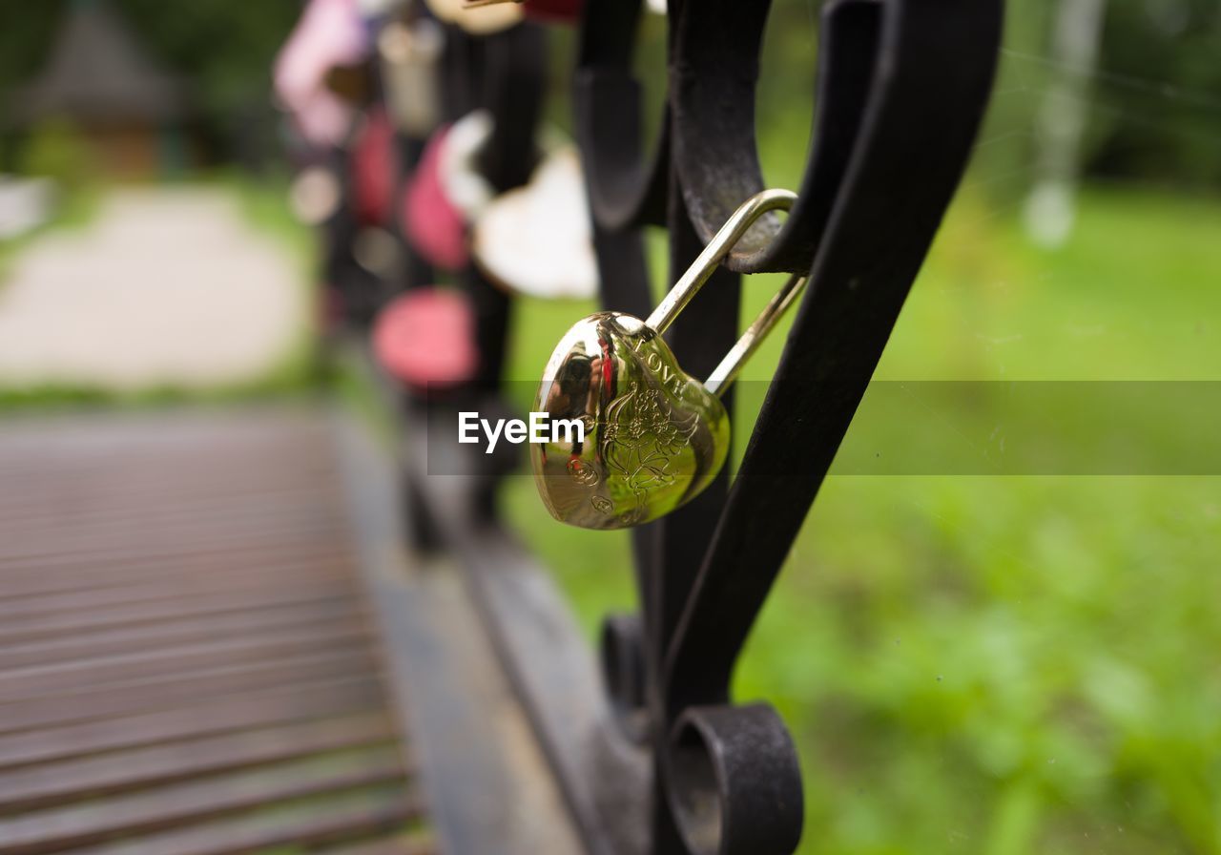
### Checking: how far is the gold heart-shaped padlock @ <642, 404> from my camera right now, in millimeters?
321

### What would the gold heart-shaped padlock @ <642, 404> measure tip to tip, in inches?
3.3

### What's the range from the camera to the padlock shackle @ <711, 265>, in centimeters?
32.8

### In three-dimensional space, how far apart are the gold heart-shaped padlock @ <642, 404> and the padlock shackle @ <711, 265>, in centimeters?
3.4

